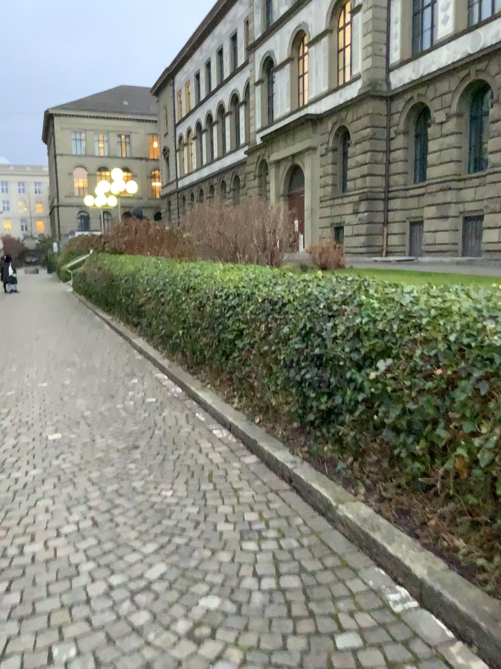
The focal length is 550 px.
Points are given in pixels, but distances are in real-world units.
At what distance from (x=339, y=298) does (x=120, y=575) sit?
93.4 inches

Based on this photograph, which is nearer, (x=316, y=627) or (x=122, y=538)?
(x=316, y=627)

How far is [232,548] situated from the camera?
2.69m

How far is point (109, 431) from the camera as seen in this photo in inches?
177

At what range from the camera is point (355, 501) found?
296 cm

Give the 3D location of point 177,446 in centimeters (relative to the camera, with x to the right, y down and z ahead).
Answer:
(-54, 90, 413)

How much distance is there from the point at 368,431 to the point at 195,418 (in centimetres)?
195

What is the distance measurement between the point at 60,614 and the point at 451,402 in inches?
77.3

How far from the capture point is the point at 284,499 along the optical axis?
127 inches

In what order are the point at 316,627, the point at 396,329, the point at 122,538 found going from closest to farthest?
the point at 316,627
the point at 122,538
the point at 396,329

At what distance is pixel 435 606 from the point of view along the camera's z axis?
7.13 feet

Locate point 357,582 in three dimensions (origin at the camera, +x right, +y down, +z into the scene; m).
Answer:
(0.47, 1.11, 2.40)

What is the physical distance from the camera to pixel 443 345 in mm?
2822

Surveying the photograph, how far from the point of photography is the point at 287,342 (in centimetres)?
428

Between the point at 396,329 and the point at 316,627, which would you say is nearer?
the point at 316,627

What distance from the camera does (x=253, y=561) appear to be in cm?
258

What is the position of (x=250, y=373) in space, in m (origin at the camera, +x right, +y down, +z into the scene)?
(0.01, 0.41, 4.91)

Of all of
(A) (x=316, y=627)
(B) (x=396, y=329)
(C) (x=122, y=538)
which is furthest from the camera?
(B) (x=396, y=329)

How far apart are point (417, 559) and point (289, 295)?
2549 mm

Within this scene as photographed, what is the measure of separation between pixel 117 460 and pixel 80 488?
47 cm

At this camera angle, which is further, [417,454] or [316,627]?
[417,454]

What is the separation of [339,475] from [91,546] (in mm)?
1461

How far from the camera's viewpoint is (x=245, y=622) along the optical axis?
7.13 feet
